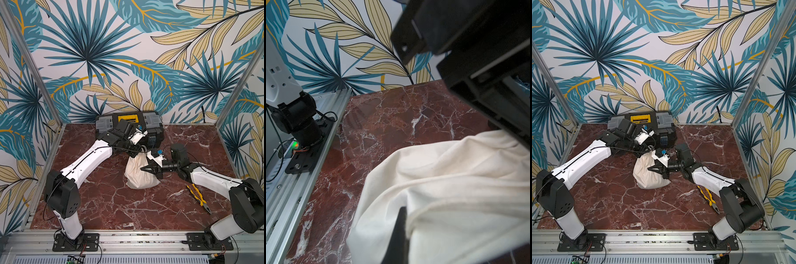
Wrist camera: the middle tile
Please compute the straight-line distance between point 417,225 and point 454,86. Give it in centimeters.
7.1 cm

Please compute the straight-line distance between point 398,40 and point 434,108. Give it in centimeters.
41.4 cm

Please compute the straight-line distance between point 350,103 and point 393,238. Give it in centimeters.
57.6 cm

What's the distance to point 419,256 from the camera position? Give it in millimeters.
Around 61 mm.

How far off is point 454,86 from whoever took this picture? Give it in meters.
Looks like 0.078 m.

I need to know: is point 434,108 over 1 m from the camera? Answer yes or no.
no

